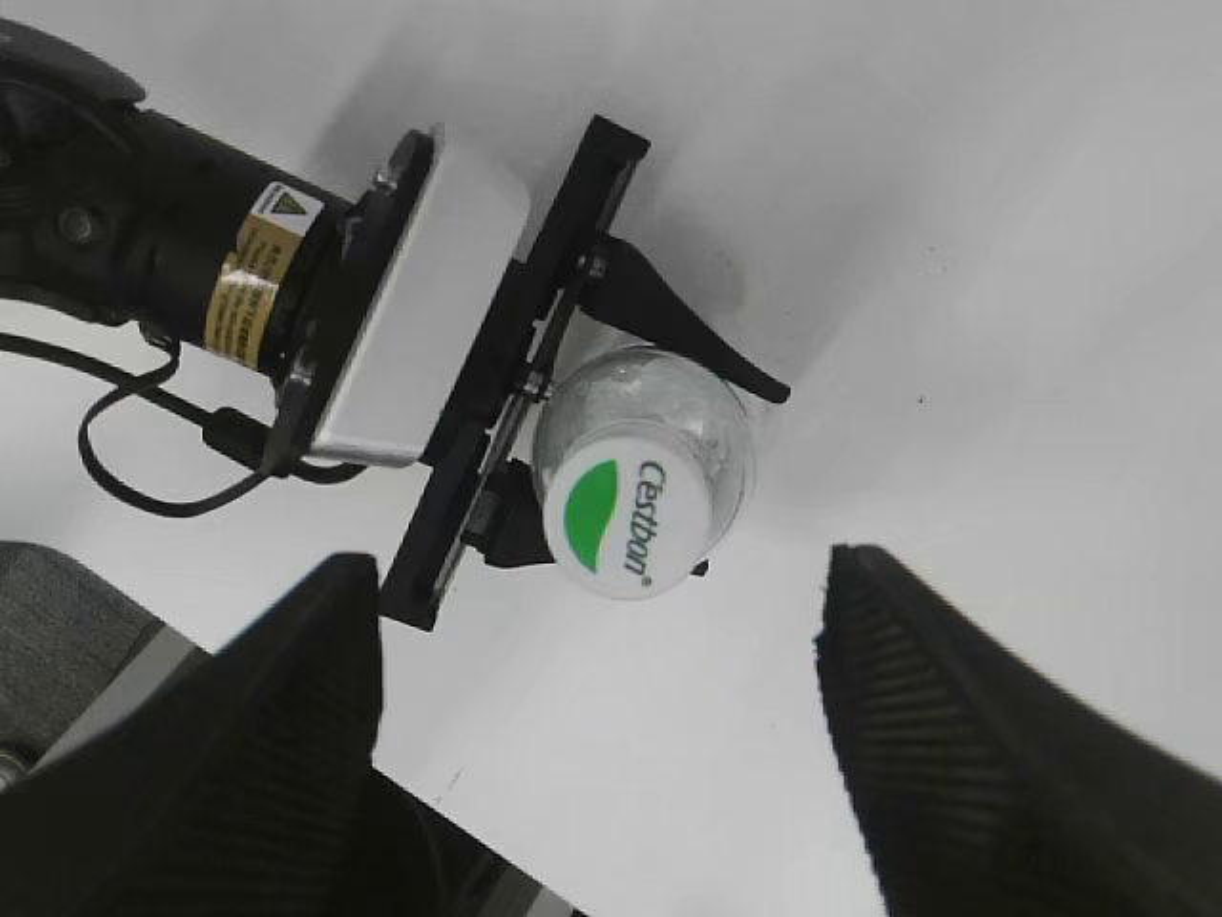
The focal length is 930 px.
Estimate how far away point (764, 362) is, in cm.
33.5
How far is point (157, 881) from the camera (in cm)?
6.2
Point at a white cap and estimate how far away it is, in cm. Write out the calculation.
Location: (625, 505)
Endpoints: (594, 438), (662, 591)
Apparent span = sqrt((662 - 594)^2 + (591 - 438)^2) = 167 px
Physical span: about 3.1 cm
Depth = focal length * physical span / apparent span = 930 * 3.1 / 167 = 17.3 cm
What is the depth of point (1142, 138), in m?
0.32
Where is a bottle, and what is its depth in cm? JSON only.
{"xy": [642, 438], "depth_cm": 17.4}
